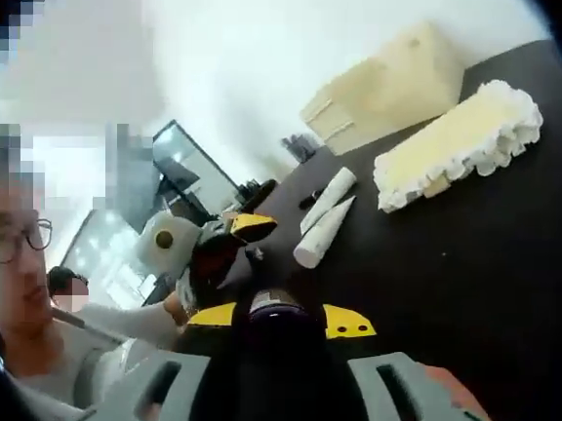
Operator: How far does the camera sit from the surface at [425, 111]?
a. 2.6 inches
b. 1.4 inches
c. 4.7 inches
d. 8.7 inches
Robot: d
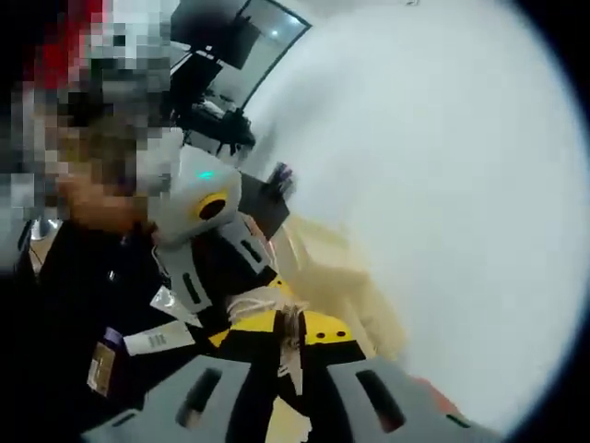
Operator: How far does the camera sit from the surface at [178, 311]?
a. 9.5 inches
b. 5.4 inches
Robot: a
